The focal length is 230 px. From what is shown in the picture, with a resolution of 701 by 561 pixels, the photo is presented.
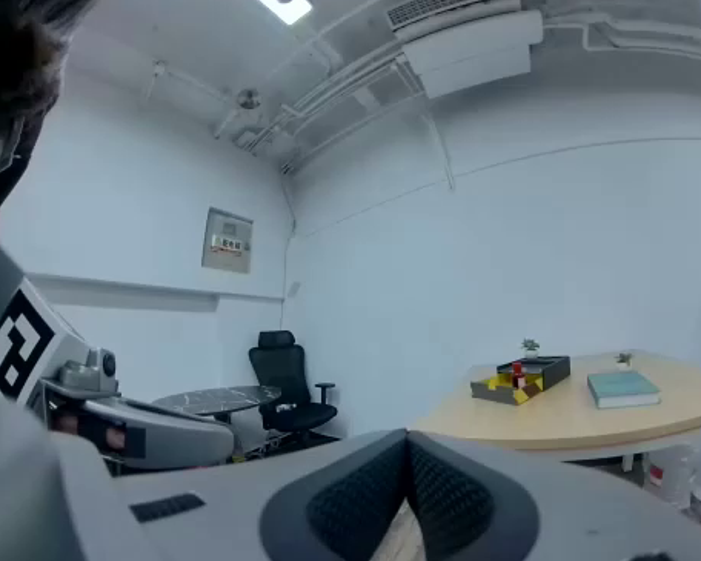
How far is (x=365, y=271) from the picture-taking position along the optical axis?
6.647 feet

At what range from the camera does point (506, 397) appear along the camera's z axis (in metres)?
0.538

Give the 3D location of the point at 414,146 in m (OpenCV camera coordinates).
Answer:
(0.528, -1.234, 1.944)

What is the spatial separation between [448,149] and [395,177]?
1.673 ft

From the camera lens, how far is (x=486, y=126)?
1.535m

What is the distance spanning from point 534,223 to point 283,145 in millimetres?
2673

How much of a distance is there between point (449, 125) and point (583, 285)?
5.569ft

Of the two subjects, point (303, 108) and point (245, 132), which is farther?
point (245, 132)

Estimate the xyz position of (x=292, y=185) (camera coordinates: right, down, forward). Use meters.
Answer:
(-0.768, -1.234, 3.014)

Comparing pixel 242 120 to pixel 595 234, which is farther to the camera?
pixel 242 120

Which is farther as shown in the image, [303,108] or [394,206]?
[303,108]

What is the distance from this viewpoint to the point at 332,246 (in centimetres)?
234.0

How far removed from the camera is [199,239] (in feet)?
6.716

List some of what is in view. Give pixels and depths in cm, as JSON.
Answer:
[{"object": "bottle", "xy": [517, 374], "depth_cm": 59.1}]

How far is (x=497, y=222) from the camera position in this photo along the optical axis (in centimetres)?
137.6

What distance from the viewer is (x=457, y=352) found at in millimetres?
1393

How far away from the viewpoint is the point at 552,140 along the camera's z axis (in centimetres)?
118.3

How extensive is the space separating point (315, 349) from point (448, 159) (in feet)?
6.913
